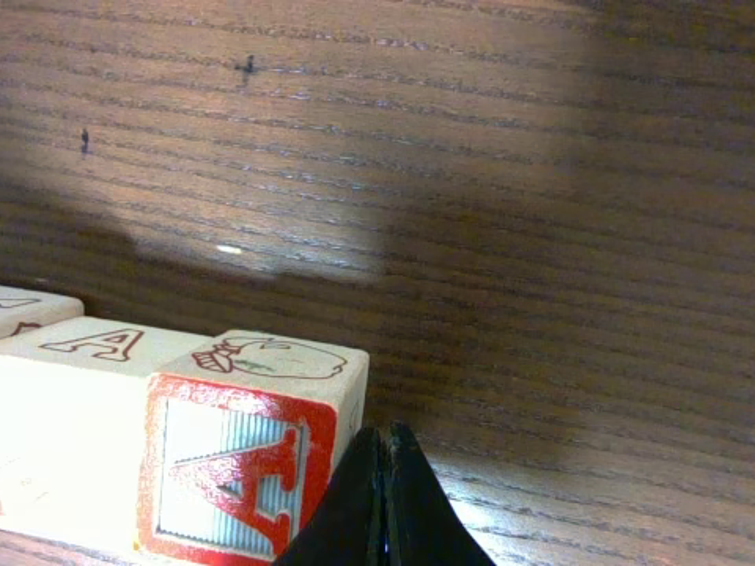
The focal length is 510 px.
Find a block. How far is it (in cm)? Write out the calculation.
Pixel: (257, 400)
Edges: (147, 437), (337, 462)
Apparent span = √((337 − 147)² + (462 − 437)²) = 192 px
Physical span ≈ 2.9 cm
Depth = focal length × physical span / apparent span = 510 × 2.9 / 192 = 7.7 cm
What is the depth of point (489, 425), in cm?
9.9
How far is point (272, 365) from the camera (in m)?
0.084
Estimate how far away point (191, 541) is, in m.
0.077
